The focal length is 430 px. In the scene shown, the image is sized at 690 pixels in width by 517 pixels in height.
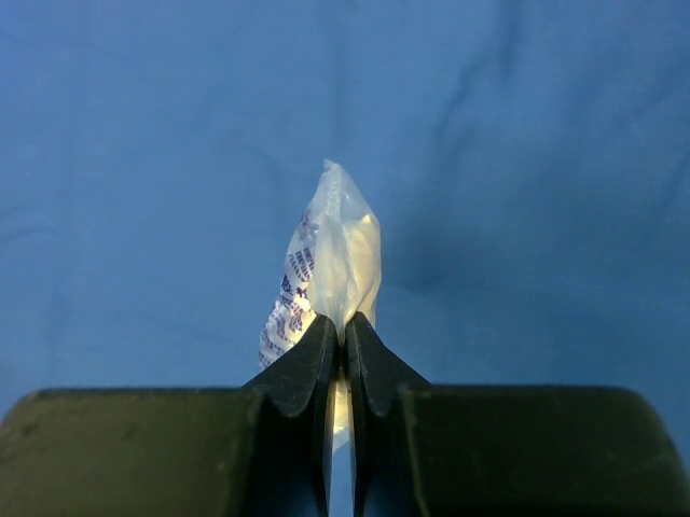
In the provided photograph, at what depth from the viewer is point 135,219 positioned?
31.7 centimetres

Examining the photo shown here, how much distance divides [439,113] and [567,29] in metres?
0.08

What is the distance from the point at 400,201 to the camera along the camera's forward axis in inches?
10.43

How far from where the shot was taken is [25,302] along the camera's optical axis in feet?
1.17

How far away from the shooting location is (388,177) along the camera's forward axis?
265 millimetres

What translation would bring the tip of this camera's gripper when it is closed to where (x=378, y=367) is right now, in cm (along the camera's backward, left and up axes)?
(6.1, -1.0, -0.4)

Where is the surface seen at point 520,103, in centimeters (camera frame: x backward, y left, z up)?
(-24.0, -10.1, 8.7)

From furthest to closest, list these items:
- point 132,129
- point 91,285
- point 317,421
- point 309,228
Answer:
point 91,285 → point 132,129 → point 309,228 → point 317,421

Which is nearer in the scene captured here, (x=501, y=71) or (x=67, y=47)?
(x=501, y=71)

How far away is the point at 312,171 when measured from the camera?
27.7cm

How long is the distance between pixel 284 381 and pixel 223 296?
23.7 cm

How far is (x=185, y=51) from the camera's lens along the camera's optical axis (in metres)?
0.29

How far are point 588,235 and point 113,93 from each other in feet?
1.09

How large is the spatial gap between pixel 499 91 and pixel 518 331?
0.14 m

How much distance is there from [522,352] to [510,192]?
9.8cm

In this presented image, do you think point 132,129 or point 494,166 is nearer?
point 494,166

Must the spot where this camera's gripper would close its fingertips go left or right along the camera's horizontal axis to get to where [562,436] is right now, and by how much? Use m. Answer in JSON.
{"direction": "right", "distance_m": 0.019}

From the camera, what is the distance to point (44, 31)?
1.038ft

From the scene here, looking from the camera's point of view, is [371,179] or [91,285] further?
[91,285]

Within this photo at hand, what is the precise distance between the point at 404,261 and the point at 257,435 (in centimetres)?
23.3

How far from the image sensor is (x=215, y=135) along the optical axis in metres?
0.29

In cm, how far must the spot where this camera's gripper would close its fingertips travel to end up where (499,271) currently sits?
14.4

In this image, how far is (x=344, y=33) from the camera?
0.854ft

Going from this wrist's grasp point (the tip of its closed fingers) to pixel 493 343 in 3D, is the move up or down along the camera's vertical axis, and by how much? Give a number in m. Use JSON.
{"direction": "down", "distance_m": 0.034}

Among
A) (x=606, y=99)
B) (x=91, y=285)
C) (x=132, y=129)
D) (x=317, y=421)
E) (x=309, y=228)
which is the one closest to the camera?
(x=317, y=421)

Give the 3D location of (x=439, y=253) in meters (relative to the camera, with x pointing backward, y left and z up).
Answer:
(-0.263, -0.060, 0.002)

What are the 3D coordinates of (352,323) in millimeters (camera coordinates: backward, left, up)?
(-124, -3, -19)
